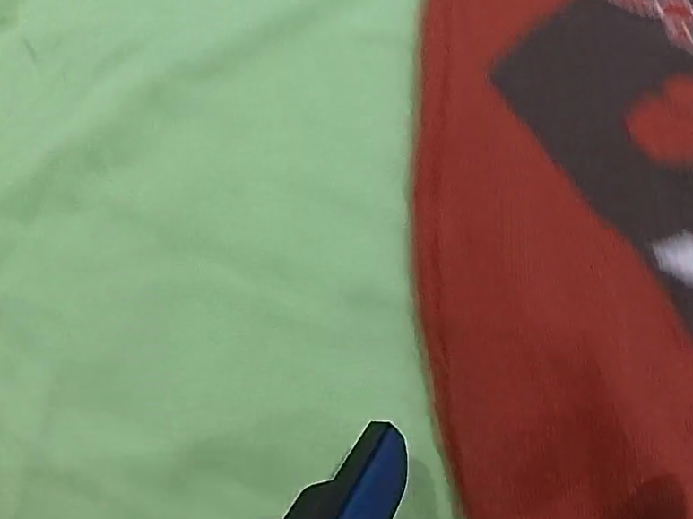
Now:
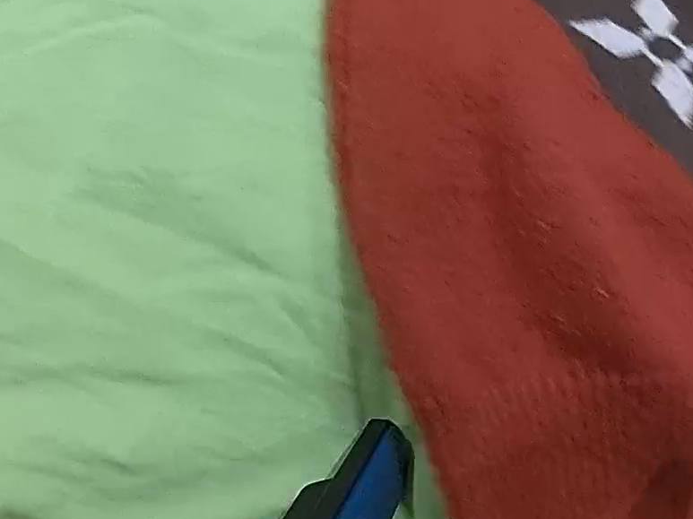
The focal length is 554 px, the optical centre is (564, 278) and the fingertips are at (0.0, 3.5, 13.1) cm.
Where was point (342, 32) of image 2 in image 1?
[434, 297]
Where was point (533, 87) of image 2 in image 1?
[621, 340]
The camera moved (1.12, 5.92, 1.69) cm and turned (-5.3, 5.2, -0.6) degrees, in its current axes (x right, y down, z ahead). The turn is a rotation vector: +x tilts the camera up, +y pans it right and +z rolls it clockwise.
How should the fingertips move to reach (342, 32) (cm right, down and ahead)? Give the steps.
Same point in image 1: (434, 297)
Lens distortion: too large to triangulate
Estimated depth ≈ 13.9 cm
Right of the camera ≈ -6.4 cm
Down from the camera ≈ -7.1 cm
From the fingertips = (right, down, depth) - fingertips = (-6.4, -7.1, 13.9) - (0.0, 3.5, 13.1) = (-6.4, -10.6, 0.8) cm
Between the fingers? no
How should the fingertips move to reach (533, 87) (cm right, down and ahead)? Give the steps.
Same point in image 1: (621, 340)
Lens distortion: small
Without the rotation = (621, 340) rotated by (5.3, -5.2, 0.6) degrees = (570, 289)
Shift in y = 289 - 87 = 202 px
Pixels from centre = 289 - 278 = 11 px
Depth = (focal length * move down - pixels from centre * move ahead) / shift = (554 * 5.92 - 11 * 1.69) / 202 = (3279.68 - 18.59) / 202 = 3261.09 / 202 = 16.1 cm
Right of the camera ≈ -0.9 cm
Down from the camera ≈ -5.8 cm
From the fingertips = (right, down, depth) - fingertips = (-0.9, -5.8, 16.1) - (0.0, 3.5, 13.1) = (-0.9, -9.3, 3.0) cm
Between the fingers? no
